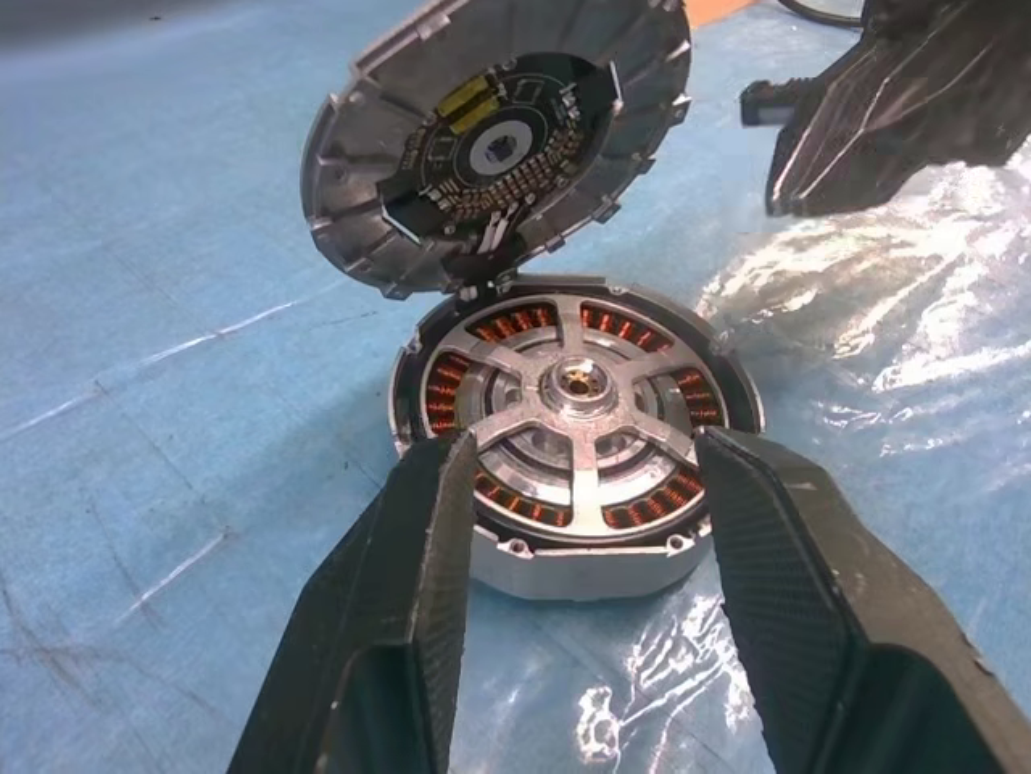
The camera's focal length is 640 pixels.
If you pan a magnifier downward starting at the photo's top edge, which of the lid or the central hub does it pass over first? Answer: the lid
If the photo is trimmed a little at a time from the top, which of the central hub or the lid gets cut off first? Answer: the lid
